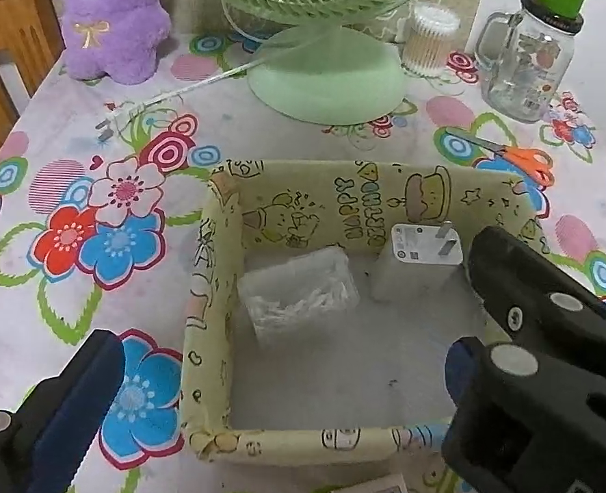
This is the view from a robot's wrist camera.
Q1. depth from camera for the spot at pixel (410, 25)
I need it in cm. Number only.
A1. 42.1

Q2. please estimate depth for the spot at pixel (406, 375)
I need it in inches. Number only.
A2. 10.5

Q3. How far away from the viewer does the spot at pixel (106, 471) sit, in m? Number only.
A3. 0.223

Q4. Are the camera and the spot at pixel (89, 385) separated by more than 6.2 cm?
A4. yes

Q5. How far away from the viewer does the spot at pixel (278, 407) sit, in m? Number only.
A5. 0.251

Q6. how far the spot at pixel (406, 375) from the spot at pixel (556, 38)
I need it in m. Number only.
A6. 0.354

